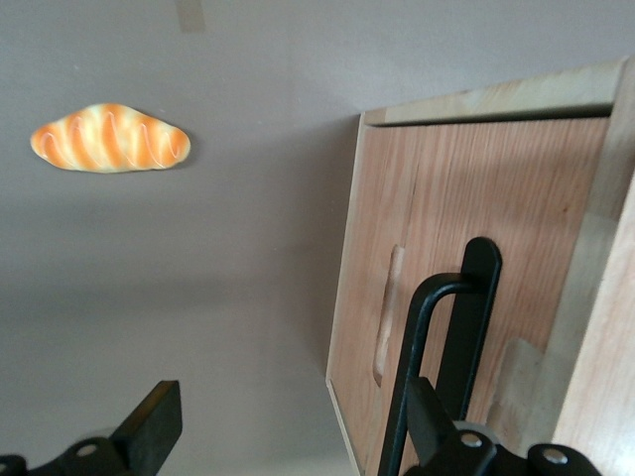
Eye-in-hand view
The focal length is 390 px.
What's the distance from the claw tips to the top drawer at <475, 228>? I need it in centimeters.

Measured at the fingertips, my distance to the top drawer at <475, 228> is 12.0 centimetres.

What is the forward (approach-axis) distance from the jaw tips to the slim black bar handle at <465, 341>? I need it in centimeters.

In the pointing direction, the distance still to close between the jaws and the slim black bar handle at <465, 341> is 3.7 centimetres.

left shift needed to align gripper with the slim black bar handle at <465, 341>?

no

